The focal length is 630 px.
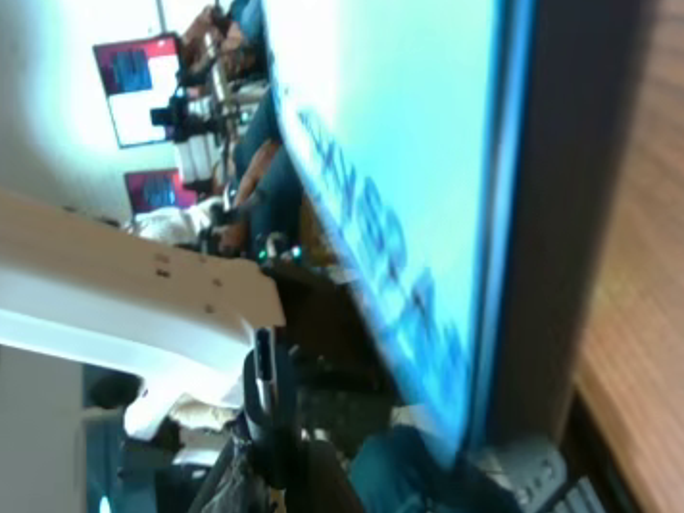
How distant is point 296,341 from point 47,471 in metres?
4.332

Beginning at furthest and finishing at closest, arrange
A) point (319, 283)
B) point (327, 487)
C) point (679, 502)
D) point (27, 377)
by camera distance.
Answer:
point (27, 377) → point (319, 283) → point (679, 502) → point (327, 487)

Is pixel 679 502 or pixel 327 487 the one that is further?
pixel 679 502

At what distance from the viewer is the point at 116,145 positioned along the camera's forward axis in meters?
3.725

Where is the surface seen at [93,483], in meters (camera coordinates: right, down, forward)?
(-1.624, 1.479, 3.972)

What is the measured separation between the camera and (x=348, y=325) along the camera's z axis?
353mm

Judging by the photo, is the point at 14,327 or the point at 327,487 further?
the point at 14,327

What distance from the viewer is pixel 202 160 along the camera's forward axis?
3.192 meters

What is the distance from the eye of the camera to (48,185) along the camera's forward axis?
152.98 inches

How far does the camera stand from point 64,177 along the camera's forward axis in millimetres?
3855

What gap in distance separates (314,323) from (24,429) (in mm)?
4350

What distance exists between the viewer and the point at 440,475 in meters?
1.450

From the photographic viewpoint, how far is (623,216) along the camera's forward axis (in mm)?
281

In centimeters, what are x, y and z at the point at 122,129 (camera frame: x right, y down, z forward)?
(-125.1, -72.0, 343.8)

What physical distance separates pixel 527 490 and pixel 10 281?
287 millimetres

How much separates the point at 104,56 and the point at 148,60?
234 millimetres

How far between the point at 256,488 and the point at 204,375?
0.782ft

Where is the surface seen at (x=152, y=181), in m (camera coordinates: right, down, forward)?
(-1.161, -0.459, 3.731)

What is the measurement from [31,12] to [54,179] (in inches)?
41.76

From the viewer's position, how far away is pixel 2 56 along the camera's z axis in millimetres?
3368

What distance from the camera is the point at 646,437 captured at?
290mm

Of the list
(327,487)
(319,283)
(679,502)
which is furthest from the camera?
(319,283)

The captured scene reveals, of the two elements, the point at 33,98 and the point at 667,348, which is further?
the point at 33,98
